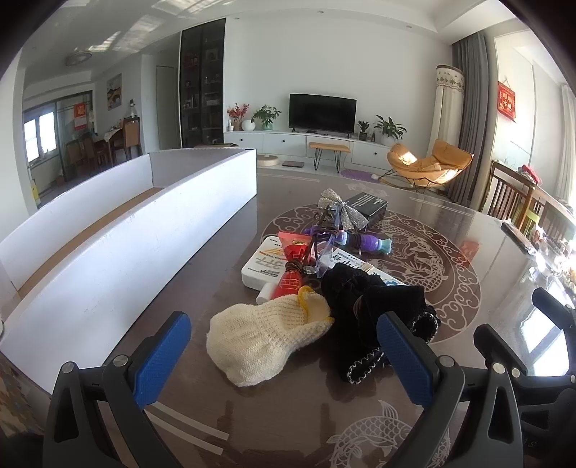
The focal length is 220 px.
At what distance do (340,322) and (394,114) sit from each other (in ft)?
10.30

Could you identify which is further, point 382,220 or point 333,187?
point 333,187

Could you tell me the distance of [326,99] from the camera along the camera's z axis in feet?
7.80

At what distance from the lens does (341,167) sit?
2.68 meters

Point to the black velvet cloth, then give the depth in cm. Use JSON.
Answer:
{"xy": [364, 306], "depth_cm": 12.8}

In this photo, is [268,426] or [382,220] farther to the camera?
[382,220]

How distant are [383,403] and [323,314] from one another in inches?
3.58

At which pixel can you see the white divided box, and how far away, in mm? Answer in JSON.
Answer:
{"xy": [126, 252], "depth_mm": 151}

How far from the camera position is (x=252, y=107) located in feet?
8.85

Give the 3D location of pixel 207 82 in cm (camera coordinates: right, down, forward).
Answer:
(-111.6, -252.9, 248.6)

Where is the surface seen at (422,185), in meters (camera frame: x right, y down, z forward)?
(1.258, -0.577, 1.624)

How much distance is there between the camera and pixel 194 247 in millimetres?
267

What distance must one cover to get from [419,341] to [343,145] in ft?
9.53

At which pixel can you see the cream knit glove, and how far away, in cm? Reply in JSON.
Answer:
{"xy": [266, 342], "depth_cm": 13.3}

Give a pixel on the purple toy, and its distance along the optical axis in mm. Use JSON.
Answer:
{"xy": [360, 243], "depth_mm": 271}

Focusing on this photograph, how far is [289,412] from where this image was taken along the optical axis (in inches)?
5.12

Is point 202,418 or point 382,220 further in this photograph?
point 382,220

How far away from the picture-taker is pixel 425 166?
1.57m

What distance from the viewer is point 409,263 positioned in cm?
27.1

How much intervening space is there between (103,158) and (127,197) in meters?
4.53

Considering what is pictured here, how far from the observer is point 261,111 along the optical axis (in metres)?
2.67
